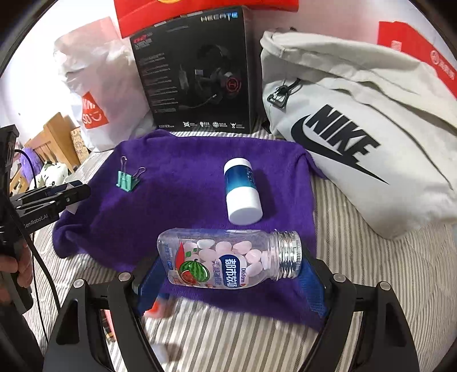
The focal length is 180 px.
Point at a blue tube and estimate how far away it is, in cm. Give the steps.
Pixel: (242, 190)
Endpoints: (225, 194), (256, 188)
Span in pixels = √((256 - 225)² + (194 - 188)²) = 32 px
Actual span ≈ 3.3 cm
Distance from the camera = focal length × actual span / span in pixels = 180 × 3.3 / 32 = 18.6 cm
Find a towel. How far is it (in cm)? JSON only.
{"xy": [182, 183], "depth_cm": 24.0}
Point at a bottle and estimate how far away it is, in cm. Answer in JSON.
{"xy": [231, 259], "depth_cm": 9.0}
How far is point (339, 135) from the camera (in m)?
0.162
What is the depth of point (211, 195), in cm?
22.1
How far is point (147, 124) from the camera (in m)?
0.336
